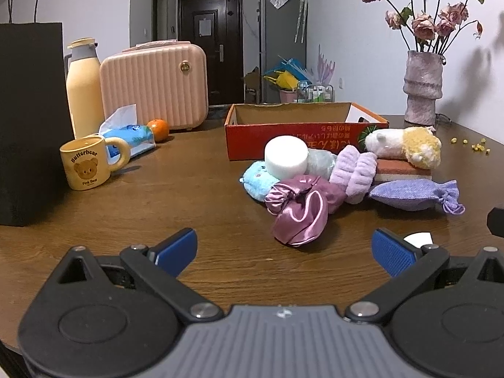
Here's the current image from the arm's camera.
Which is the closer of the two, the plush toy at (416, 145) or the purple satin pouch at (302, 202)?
purple satin pouch

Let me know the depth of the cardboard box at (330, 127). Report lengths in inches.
20.5

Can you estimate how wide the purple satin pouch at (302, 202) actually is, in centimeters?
7.0

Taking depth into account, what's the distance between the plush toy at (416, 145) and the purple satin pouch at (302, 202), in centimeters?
20.7

